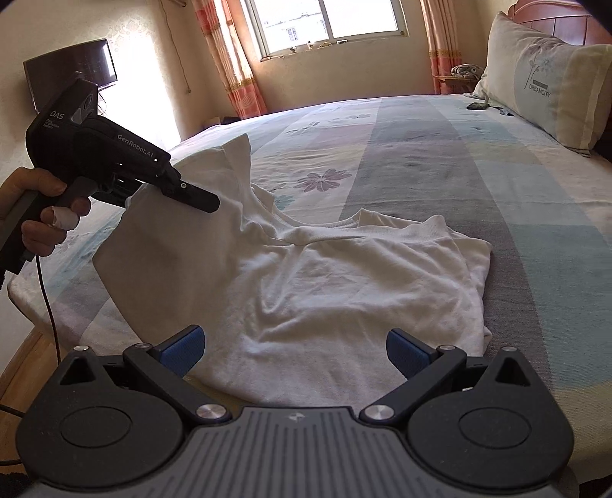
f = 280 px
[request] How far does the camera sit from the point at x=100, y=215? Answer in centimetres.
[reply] ~83.9 centimetres
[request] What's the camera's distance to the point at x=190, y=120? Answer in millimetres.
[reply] ~2386 millimetres
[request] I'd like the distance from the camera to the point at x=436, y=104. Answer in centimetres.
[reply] ~99.9 centimetres
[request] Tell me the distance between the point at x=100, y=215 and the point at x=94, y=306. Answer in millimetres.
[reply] ~619 millimetres
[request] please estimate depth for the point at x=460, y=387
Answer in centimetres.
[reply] ~7.7 centimetres
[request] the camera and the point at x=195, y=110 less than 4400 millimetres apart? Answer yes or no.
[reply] Yes
